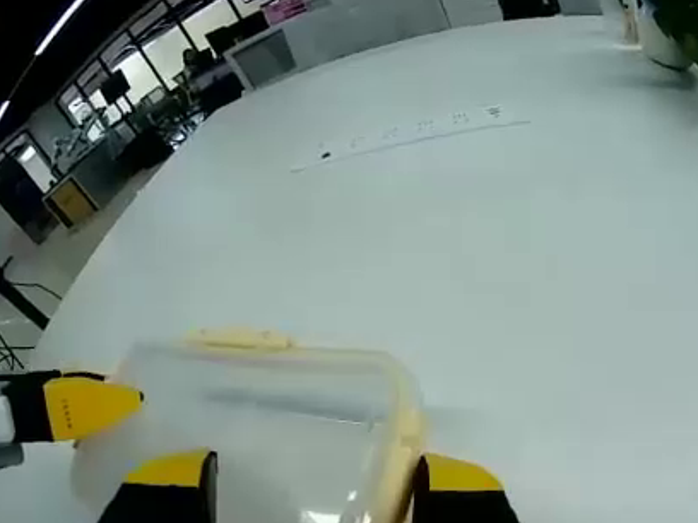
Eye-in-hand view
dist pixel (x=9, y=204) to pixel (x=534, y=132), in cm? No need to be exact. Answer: Approx. 636 centimetres
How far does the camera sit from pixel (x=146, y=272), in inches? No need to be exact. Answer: Approx. 16 inches
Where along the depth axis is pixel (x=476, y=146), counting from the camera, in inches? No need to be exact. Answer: Approx. 13 inches
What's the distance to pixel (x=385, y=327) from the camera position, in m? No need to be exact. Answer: Approx. 0.23 metres
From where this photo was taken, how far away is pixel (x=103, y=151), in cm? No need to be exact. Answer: Approx. 388 centimetres
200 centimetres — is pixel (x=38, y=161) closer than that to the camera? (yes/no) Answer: No
